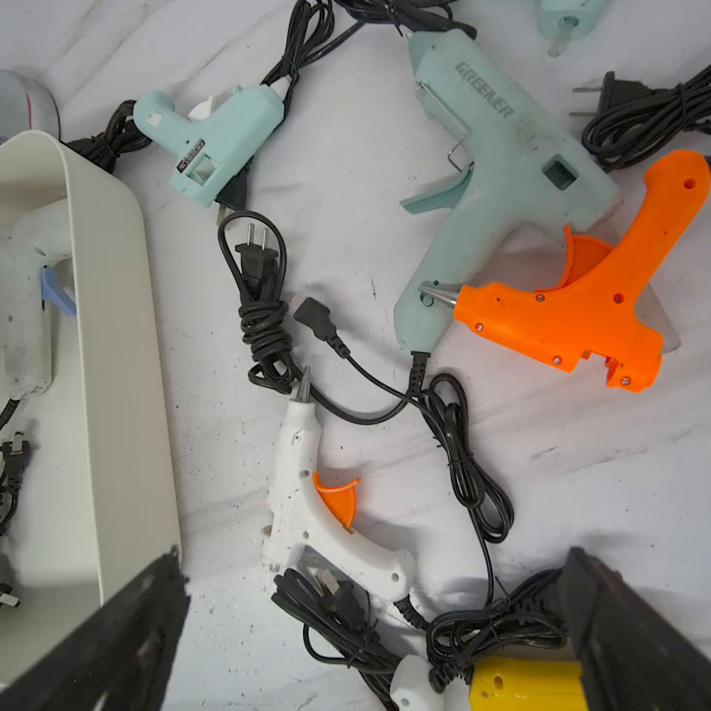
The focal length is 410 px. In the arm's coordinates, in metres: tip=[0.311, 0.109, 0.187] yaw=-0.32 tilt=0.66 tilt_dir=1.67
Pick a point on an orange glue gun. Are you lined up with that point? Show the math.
Orange glue gun: at (587, 309)
Spot straight below the gripper: (463, 472)
Offset right in the picture ~ 0.067 m
Offset up in the picture ~ 0.081 m
Picture right, in the arm's axes = (cos(yaw), sin(yaw)) = (cos(-0.32), sin(-0.32)) = (0.949, -0.315)
Picture up, in the arm's axes = (-sin(yaw), cos(yaw)) = (0.315, 0.949)
Move = offset right * picture right + offset up * picture up = 0.067 * (0.949, -0.315) + 0.081 * (0.315, 0.949) = (0.089, 0.056) m
New position = tip + move = (0.311, 0.109) + (0.089, 0.056) = (0.400, 0.165) m
Length of the move = sqrt(0.089**2 + 0.056**2) = 0.105 m
Lined up (within 0.02 m)? 0.105 >= 0.02, so no
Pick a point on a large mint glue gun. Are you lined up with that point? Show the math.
Large mint glue gun: at (498, 168)
Spot straight below the gripper: (463, 472)
Offset right in the picture ~ 0.027 m
Offset up in the picture ~ 0.161 m
Picture right, in the arm's axes = (cos(yaw), sin(yaw)) = (cos(-0.32), sin(-0.32)) = (0.949, -0.315)
Picture up, in the arm's axes = (-sin(yaw), cos(yaw)) = (0.315, 0.949)
Move = offset right * picture right + offset up * picture up = 0.027 * (0.949, -0.315) + 0.161 * (0.315, 0.949) = (0.076, 0.144) m
New position = tip + move = (0.311, 0.109) + (0.076, 0.144) = (0.387, 0.253) m
Length of the move = sqrt(0.076**2 + 0.144**2) = 0.163 m
Lined up (within 0.02 m)? 0.163 >= 0.02, so no
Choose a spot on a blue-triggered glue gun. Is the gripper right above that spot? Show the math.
Blue-triggered glue gun: at (22, 309)
Spot straight below the gripper: (463, 472)
Offset right in the picture ~ -0.375 m
Offset up in the picture ~ 0.113 m
Picture right, in the arm's axes = (cos(yaw), sin(yaw)) = (cos(-0.32), sin(-0.32)) = (0.949, -0.315)
Picture up, in the arm's axes = (-sin(yaw), cos(yaw)) = (0.315, 0.949)
Move = offset right * picture right + offset up * picture up = -0.375 * (0.949, -0.315) + 0.113 * (0.315, 0.949) = (-0.320, 0.225) m
New position = tip + move = (0.311, 0.109) + (-0.320, 0.225) = (-0.009, 0.334) m
Length of the move = sqrt((-0.320)**2 + 0.225**2) = 0.391 m
Lined up (within 0.02 m)? 0.391 >= 0.02, so no
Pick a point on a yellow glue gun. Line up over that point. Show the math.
Yellow glue gun: at (523, 682)
Spot straight below the gripper: (463, 472)
Offset right in the picture ~ 0.030 m
Offset up in the picture ~ -0.099 m
Picture right, in the arm's axes = (cos(yaw), sin(yaw)) = (cos(-0.32), sin(-0.32)) = (0.949, -0.315)
Picture up, in the arm's axes = (-sin(yaw), cos(yaw)) = (0.315, 0.949)
Move = offset right * picture right + offset up * picture up = 0.030 * (0.949, -0.315) + (-0.099) * (0.315, 0.949) = (-0.003, -0.103) m
New position = tip + move = (0.311, 0.109) + (-0.003, -0.103) = (0.308, 0.006) m
Length of the move = sqrt((-0.003)**2 + (-0.103)**2) = 0.103 m
Lined up before moving (within 0.02 m)? 0.103 >= 0.02, so no
